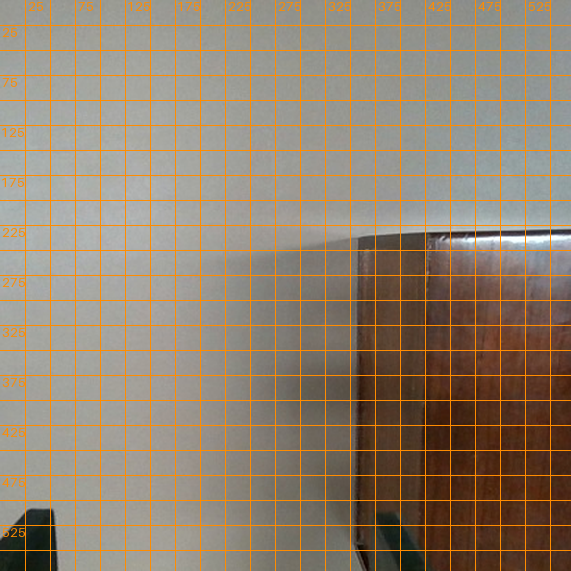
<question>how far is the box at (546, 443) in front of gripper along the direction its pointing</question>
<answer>Something like 19.9 cm.</answer>
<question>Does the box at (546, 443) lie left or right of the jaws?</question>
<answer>Pretty sure it's right.</answer>
